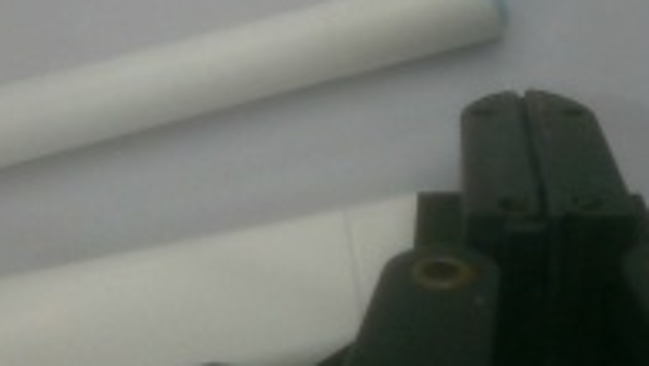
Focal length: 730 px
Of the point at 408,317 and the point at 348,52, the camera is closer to the point at 408,317.
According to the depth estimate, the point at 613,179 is 7.6 cm from the camera.
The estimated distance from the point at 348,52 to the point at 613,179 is 5.3 cm.
